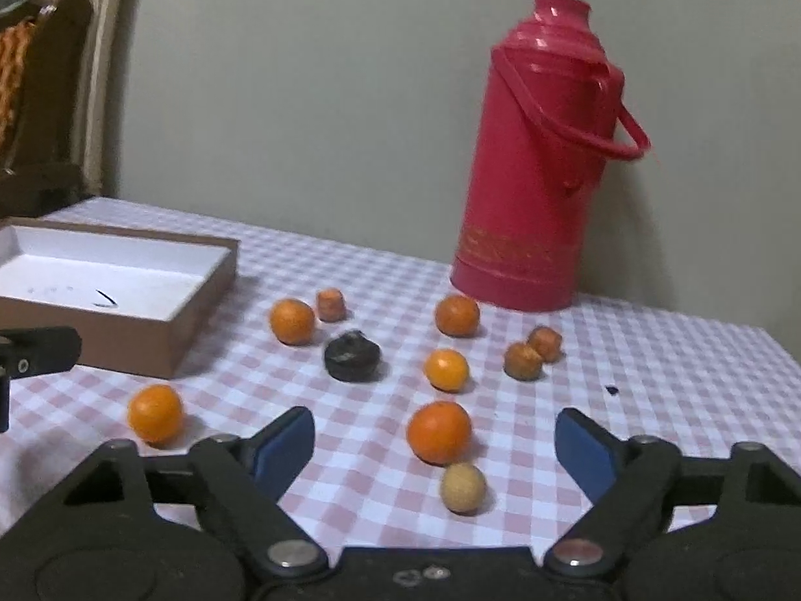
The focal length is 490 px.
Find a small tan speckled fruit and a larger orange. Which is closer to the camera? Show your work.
Small tan speckled fruit: pixel (461, 488), depth ~ 23.6 cm
Larger orange: pixel (440, 429), depth ~ 27.1 cm
Compare the depths: 23.6 < 27.1
Answer: small tan speckled fruit
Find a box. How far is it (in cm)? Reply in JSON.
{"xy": [137, 294], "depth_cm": 41.4}
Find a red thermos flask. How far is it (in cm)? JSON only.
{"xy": [533, 66], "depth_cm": 46.1}
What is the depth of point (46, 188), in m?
0.633
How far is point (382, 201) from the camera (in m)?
0.701
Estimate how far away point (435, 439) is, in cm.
27.0
